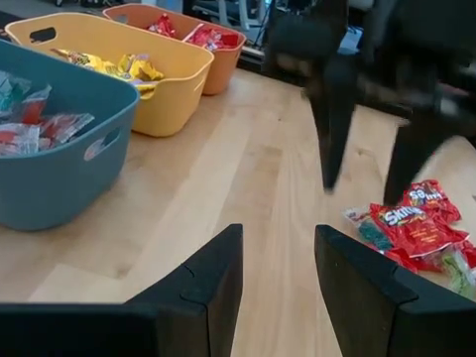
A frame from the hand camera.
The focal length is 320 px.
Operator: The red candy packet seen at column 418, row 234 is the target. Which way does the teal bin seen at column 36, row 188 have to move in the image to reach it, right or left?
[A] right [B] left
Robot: A
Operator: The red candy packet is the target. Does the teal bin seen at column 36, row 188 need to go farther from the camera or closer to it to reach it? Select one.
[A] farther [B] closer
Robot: A
